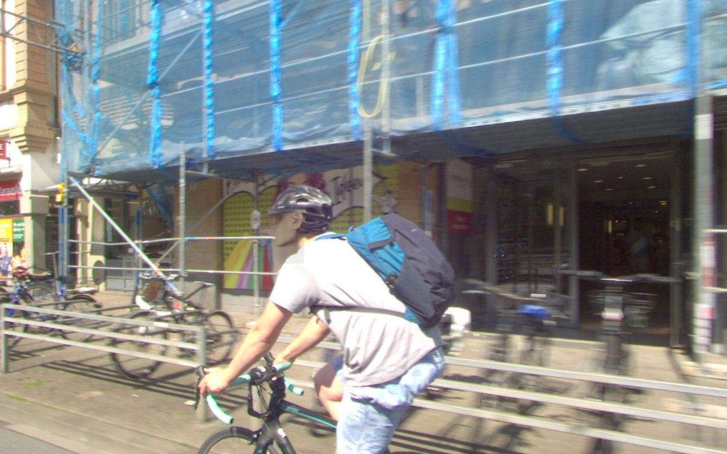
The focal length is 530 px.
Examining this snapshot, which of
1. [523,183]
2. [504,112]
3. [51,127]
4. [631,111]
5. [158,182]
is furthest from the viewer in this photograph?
[51,127]

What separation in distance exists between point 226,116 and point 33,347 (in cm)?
399

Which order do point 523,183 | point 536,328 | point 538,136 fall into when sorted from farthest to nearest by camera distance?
point 523,183 → point 538,136 → point 536,328

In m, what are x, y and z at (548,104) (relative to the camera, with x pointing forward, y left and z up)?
(5.40, -1.84, 1.17)

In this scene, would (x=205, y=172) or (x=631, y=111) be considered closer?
(x=631, y=111)

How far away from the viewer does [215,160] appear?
784cm

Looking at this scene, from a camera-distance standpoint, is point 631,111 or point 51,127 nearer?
point 631,111

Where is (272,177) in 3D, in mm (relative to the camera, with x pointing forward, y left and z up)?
(9383, 1625, 839)

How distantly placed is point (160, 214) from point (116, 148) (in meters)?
4.70

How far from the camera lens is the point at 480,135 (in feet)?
19.8

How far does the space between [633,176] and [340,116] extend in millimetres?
10190

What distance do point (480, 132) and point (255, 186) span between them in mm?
5323

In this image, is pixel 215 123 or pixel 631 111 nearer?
pixel 631 111

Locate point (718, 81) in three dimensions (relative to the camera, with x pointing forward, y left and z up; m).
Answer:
(4.66, -3.02, 1.19)

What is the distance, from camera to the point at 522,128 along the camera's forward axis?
574cm

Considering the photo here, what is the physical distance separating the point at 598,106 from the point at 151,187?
8.59 metres

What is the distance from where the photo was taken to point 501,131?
5868 millimetres

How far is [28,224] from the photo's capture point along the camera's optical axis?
45.5 feet

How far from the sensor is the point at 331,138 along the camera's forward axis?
6680 mm

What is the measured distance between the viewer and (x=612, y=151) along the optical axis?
26.3ft

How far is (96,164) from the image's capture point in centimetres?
938

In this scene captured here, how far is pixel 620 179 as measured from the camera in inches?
566

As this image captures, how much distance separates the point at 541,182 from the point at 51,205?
12.8 meters
